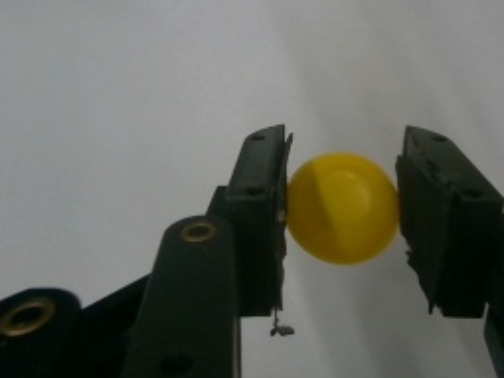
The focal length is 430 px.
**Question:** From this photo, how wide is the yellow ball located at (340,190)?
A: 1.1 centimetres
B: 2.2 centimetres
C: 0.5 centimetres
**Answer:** B

